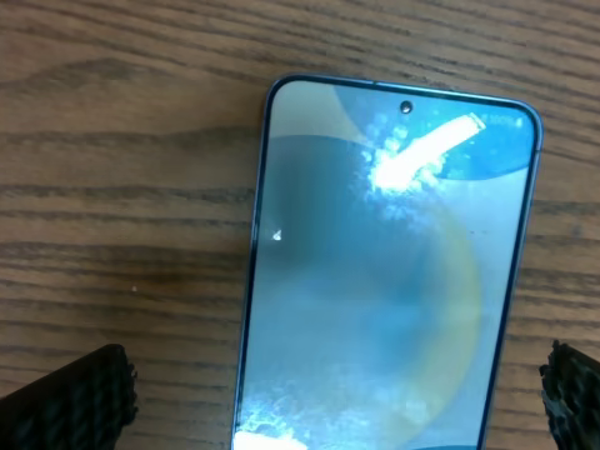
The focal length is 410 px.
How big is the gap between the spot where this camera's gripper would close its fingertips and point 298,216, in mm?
40

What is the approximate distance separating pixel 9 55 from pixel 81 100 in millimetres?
23

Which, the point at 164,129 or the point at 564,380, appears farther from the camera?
the point at 164,129

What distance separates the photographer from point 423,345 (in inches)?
4.48

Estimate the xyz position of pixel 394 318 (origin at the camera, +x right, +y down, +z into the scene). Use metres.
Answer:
(0.027, 0.026, 0.113)

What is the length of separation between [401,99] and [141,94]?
2.88 inches

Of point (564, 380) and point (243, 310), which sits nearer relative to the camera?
point (564, 380)

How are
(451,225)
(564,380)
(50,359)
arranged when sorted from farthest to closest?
(50,359) → (451,225) → (564,380)

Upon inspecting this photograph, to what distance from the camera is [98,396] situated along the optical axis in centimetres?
8.4

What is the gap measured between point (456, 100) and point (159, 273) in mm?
98

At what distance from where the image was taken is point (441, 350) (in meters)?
0.114

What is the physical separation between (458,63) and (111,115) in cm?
10.0

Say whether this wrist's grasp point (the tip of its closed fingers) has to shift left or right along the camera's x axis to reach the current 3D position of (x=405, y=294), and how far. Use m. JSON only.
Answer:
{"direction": "right", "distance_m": 0.024}

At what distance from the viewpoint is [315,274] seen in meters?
0.113

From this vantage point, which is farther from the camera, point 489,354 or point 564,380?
point 489,354

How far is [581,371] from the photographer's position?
0.254 ft

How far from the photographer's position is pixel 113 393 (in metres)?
0.090

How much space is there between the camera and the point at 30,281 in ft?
0.417

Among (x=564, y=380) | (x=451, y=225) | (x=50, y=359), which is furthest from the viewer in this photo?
(x=50, y=359)

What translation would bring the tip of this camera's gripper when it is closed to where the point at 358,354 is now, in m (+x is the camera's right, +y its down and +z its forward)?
(0.011, 0.003, 0.020)

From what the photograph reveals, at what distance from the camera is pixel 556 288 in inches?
4.69

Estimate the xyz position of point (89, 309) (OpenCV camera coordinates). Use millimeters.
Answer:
(-64, 26, 127)

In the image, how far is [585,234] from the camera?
0.383 feet

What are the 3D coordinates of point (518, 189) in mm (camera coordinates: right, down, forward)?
(60, -10, 107)

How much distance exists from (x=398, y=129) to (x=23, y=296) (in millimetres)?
121

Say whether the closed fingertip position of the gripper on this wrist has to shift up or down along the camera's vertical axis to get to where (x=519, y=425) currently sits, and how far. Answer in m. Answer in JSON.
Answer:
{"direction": "down", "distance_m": 0.031}
